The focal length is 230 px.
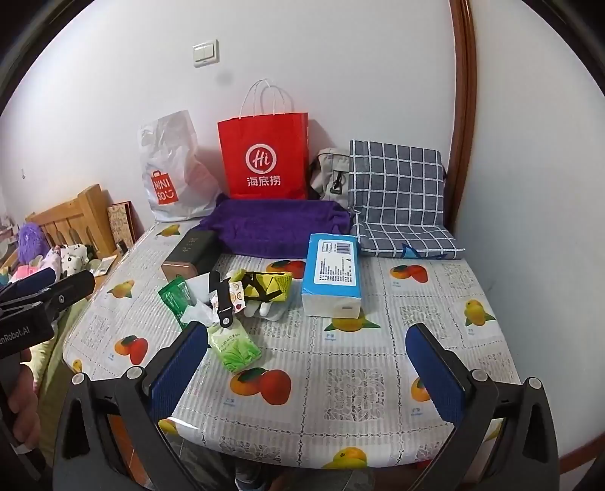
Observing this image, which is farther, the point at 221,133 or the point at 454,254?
the point at 221,133

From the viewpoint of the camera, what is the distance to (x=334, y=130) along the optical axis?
62.4cm

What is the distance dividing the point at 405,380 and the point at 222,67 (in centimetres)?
88.2

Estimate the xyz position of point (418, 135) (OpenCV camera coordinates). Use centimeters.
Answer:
(35.2, -38.6, 60.3)

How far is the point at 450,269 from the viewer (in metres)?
0.445

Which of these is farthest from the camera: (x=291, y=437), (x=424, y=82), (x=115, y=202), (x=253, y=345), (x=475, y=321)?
(x=115, y=202)

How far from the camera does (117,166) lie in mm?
688

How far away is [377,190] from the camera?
1.764 ft

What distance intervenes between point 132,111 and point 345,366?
3.381 ft

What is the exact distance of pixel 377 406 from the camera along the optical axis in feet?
0.797

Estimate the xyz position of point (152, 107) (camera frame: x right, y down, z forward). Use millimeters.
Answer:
(-551, -532, 559)

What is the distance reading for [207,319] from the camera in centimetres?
32.8

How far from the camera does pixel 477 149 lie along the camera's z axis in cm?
51.5

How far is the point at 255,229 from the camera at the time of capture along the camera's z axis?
573 millimetres

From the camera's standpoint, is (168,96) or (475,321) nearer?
(475,321)

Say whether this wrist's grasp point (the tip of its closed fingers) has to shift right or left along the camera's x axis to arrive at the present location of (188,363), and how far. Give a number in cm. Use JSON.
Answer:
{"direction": "left", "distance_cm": 5.1}

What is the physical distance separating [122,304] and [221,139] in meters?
0.481

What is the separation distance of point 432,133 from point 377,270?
518 mm

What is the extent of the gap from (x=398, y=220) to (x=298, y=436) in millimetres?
529

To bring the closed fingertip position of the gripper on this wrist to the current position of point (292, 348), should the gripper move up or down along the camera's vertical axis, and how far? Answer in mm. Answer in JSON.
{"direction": "down", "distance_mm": 96}

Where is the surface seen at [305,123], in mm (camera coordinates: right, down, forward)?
(-5, -365, 562)

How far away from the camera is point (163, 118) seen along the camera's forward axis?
420 millimetres

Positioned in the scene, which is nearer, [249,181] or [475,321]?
[475,321]

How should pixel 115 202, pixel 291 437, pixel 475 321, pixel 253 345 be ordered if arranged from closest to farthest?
1. pixel 291 437
2. pixel 253 345
3. pixel 475 321
4. pixel 115 202

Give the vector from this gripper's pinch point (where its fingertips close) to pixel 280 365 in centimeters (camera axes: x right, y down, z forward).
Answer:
(-3.9, 11.4, 17.1)

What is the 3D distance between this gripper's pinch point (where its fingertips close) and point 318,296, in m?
0.208

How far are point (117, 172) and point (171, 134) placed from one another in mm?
537
